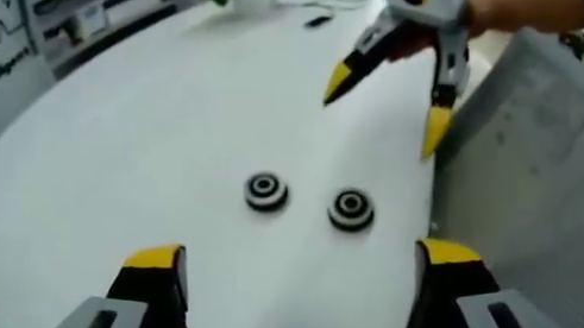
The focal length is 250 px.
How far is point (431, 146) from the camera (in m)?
0.20
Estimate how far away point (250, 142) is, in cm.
32.2
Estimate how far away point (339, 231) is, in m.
0.22
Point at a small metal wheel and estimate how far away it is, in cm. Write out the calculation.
Position in the image: (351, 210)
Opposite edges: (328, 210), (374, 210)
Size in pixels = 374 - 328 = 46 px
Actual size ≈ 4.2 cm
Depth = focal length · actual size / size in pixels = 250 · 4.2 / 46 = 22.8 cm
